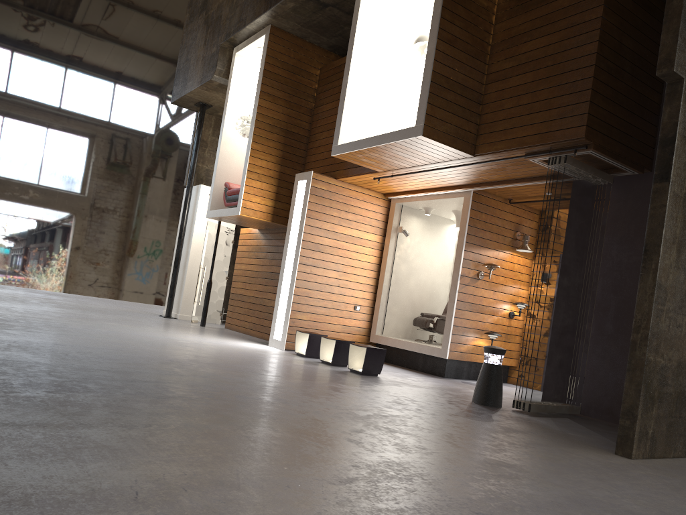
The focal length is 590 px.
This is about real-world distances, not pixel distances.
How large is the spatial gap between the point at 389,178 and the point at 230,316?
209 inches

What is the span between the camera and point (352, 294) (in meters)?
10.7

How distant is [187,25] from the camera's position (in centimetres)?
1414

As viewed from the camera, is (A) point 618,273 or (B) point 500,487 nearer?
(B) point 500,487

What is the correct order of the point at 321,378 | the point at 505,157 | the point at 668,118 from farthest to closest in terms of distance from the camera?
the point at 505,157 > the point at 321,378 > the point at 668,118

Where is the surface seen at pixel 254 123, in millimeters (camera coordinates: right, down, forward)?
(-1594, -2955, 10737)

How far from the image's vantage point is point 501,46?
759 cm

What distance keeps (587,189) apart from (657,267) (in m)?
2.38

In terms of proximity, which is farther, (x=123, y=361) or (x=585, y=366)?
(x=585, y=366)

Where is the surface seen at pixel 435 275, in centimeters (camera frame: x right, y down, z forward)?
(180, -23, 1160)

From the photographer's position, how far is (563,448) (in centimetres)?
488

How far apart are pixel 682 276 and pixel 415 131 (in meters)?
3.47

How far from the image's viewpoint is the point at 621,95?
265 inches

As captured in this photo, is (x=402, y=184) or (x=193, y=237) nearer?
(x=402, y=184)

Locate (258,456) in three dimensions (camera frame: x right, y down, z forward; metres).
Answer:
(-0.46, 0.92, 3.22)

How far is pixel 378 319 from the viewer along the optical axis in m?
10.9

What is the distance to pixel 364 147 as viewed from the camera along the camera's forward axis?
812 centimetres

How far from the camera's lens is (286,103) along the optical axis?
11068 millimetres

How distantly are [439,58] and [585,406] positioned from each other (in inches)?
184

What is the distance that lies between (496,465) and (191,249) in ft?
36.7

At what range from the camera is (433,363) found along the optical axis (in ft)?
32.1

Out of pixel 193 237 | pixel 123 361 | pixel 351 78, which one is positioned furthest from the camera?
pixel 193 237

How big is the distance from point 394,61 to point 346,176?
198 centimetres
